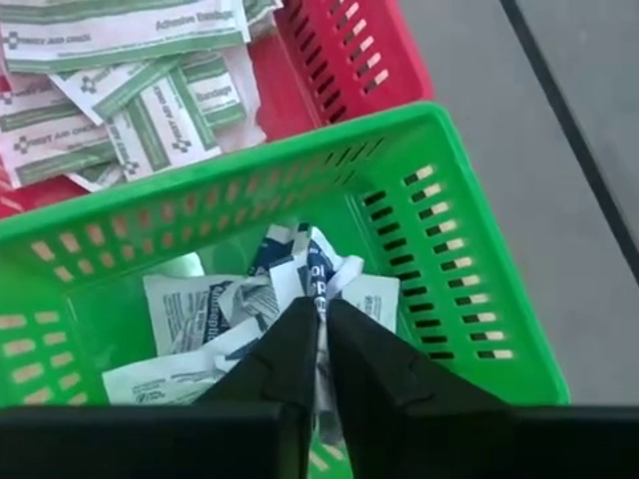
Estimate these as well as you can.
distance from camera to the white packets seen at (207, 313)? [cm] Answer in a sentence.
Relative to the camera, the white packets seen at (207, 313) sits at a depth of 15.4 centimetres.
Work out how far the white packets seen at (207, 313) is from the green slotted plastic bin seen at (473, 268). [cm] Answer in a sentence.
The distance separating the white packets seen at (207, 313) and the green slotted plastic bin seen at (473, 268) is roughly 9.6 centimetres.
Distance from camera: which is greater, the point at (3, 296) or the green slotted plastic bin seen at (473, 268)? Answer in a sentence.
When the point at (3, 296) and the green slotted plastic bin seen at (473, 268) are compared by camera distance, the farther is the green slotted plastic bin seen at (473, 268).
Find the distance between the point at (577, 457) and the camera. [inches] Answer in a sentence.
The point at (577, 457) has a depth from the camera of 1.5 inches.
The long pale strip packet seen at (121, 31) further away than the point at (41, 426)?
yep
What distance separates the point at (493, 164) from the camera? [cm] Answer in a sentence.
In camera coordinates, the point at (493, 164) has a depth of 139.5 centimetres.
